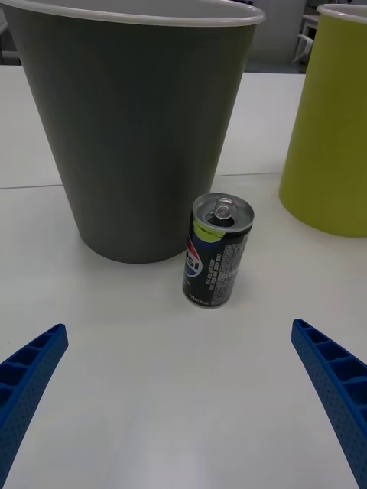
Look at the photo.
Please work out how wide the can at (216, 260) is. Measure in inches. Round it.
2 in
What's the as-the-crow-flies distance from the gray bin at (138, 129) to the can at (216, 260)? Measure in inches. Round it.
5 in
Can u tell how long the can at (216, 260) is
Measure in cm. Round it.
11 cm
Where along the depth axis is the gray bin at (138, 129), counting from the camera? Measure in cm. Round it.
22 cm
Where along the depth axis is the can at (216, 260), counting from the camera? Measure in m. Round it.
0.25 m
